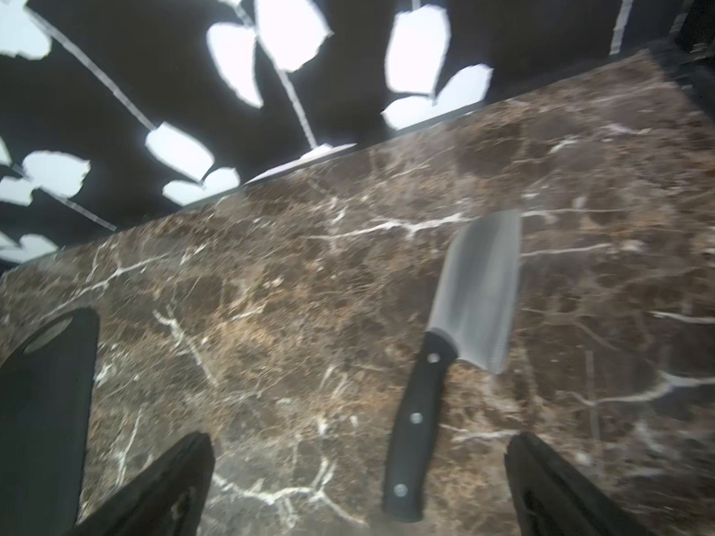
In terms of distance to the camera, between the knife located at (x=455, y=352) and the spot at pixel (x=304, y=153) the larger belongs to the spot at pixel (x=304, y=153).
In terms of distance to the camera, between the spot at pixel (x=422, y=358) and the spot at pixel (x=162, y=74) the larger belongs to the spot at pixel (x=162, y=74).
In terms of distance to the camera, between the spot at pixel (x=85, y=186) and the spot at pixel (x=562, y=30) the larger belongs to the spot at pixel (x=85, y=186).
In terms of distance to the camera, between the spot at pixel (x=639, y=304) and the spot at pixel (x=365, y=233) the larger belongs to the spot at pixel (x=365, y=233).
A string stretched from the knife located at (x=455, y=352) to the spot at pixel (x=422, y=358) would measure 0.03 m.
The Euclidean distance from the spot at pixel (x=639, y=304) to the spot at pixel (x=304, y=153) measures 0.39 m.
